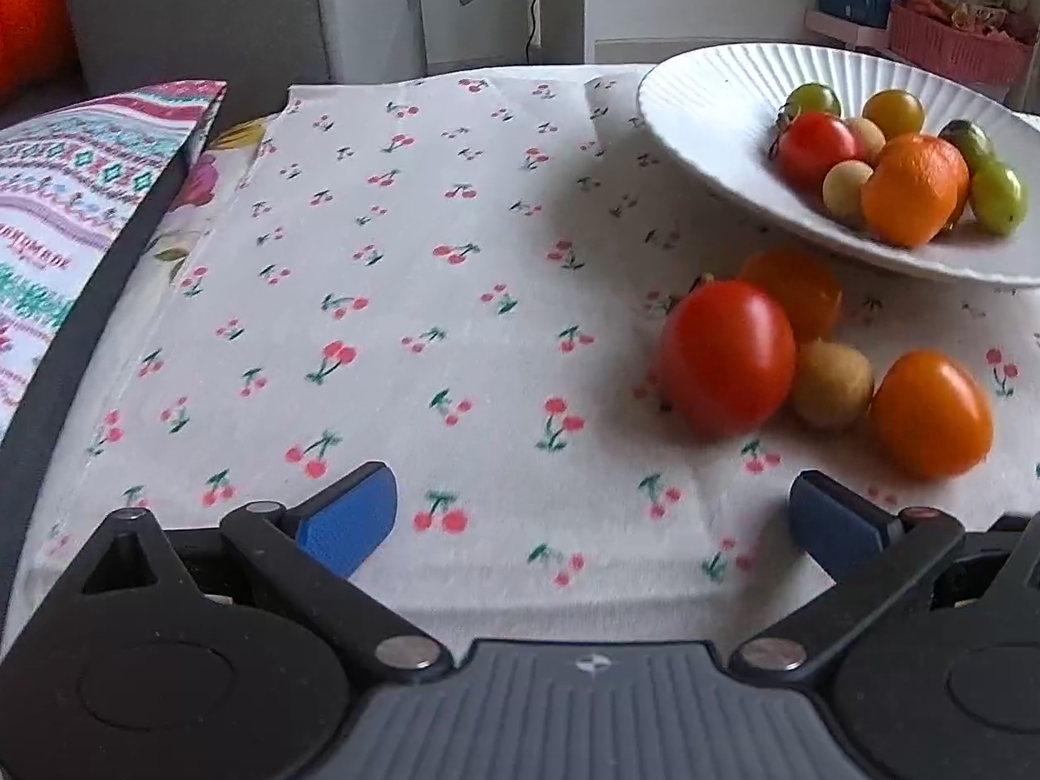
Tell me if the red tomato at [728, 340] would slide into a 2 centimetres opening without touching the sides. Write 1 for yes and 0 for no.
0
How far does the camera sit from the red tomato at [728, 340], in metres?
About 0.153 metres
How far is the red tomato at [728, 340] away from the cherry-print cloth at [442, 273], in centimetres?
About 11.6 centimetres
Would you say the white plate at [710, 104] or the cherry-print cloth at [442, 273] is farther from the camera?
The white plate
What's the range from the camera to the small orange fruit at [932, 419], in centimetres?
About 14.2 centimetres
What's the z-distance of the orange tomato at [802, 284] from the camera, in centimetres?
About 18.5 centimetres
